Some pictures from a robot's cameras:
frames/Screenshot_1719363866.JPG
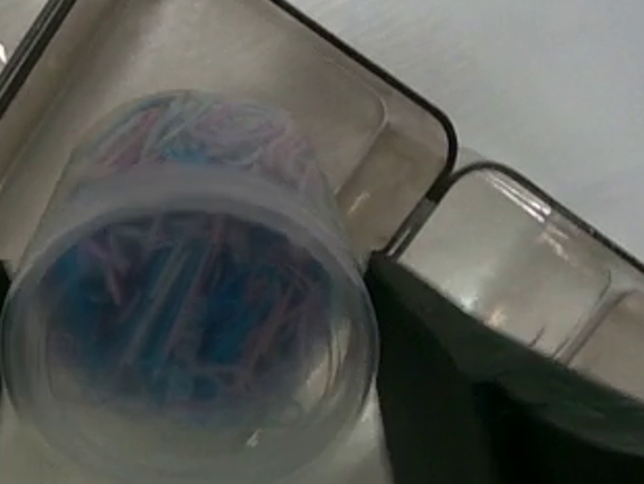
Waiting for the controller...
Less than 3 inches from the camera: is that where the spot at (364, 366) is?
no
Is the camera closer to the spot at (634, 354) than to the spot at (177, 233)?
no
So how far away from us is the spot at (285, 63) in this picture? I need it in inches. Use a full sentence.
The range from the camera to the spot at (285, 63) is 8.2 inches.
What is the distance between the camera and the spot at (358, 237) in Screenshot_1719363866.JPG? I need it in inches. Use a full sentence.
The camera is separated from the spot at (358, 237) in Screenshot_1719363866.JPG by 8.8 inches.
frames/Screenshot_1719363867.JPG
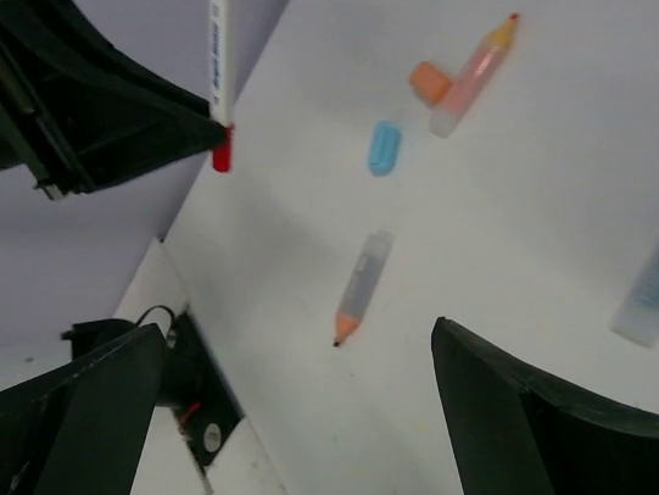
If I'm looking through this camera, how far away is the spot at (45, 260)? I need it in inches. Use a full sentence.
The spot at (45, 260) is at a depth of 27.0 inches.
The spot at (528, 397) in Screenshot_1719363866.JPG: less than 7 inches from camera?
yes
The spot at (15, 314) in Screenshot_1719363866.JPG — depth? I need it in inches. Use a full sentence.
Seen from the camera, the spot at (15, 314) in Screenshot_1719363866.JPG lies at a depth of 5.0 inches.
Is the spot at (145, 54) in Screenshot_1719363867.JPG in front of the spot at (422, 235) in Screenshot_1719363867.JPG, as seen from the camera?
no
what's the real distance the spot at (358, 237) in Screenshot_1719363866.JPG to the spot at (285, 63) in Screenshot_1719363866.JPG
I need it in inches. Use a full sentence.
The actual distance between the spot at (358, 237) in Screenshot_1719363866.JPG and the spot at (285, 63) in Screenshot_1719363866.JPG is close to 2.0 inches.
